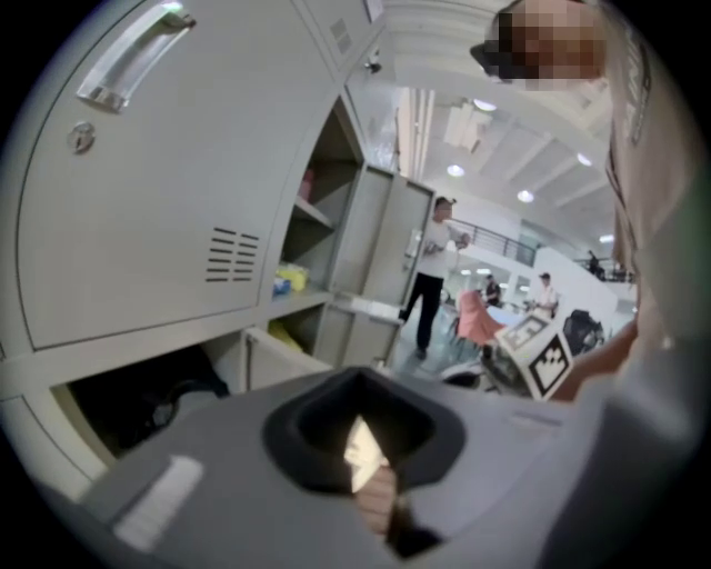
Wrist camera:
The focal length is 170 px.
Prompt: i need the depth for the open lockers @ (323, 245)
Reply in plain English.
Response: I'd say 0.54m.

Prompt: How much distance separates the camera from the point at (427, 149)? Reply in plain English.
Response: 3.97m or so.

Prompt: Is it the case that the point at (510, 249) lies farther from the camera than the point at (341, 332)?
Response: Yes.

